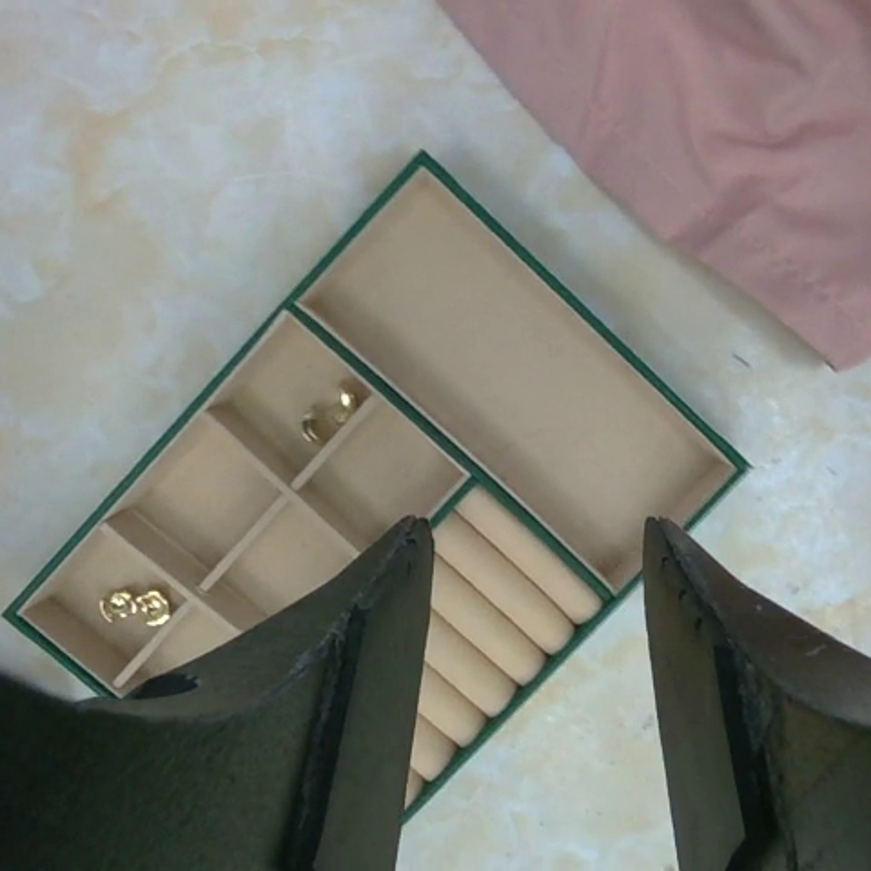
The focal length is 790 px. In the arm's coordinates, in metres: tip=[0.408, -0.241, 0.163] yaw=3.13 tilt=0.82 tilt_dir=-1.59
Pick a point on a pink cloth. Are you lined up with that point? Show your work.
Pink cloth: at (841, 140)
Spot straight below the gripper: (532, 470)
Error right in the picture ≈ 0.108 m
Error up in the picture ≈ 0.117 m
Picture right, in the arm's axes = (cos(yaw), sin(yaw)) = (cos(3.13), sin(3.13)) = (-1.000, 0.012)
Picture up, in the arm's axes = (-sin(yaw), cos(yaw)) = (-0.012, -1.000)
Move = error right × picture right + error up × picture up = 0.108 × (-1.000, 0.012) + 0.117 × (-0.012, -1.000) = (-0.109, -0.116) m
Target = tip + move = (0.408, -0.241) + (-0.109, -0.116) = (0.299, -0.357) m
Length of the move = √((-0.109)² + (-0.116)²) = 0.159 m
Lined up (within 0.02 m)? 0.159 ≥ 0.02, so no
